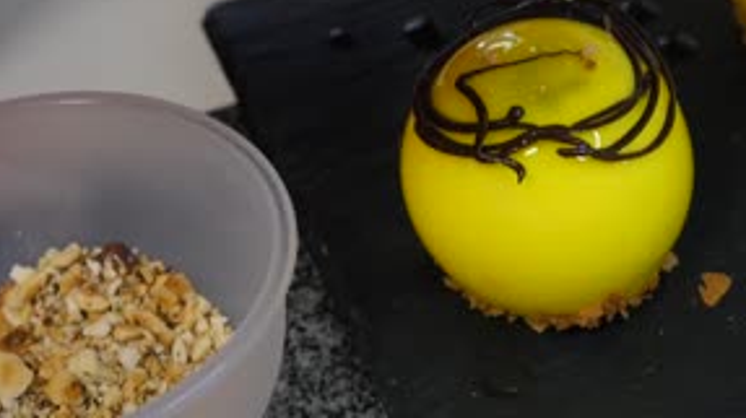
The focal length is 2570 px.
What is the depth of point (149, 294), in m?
0.566
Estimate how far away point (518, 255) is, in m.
0.549
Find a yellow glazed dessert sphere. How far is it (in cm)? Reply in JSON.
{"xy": [557, 198], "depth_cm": 54.3}
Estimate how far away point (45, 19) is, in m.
0.808
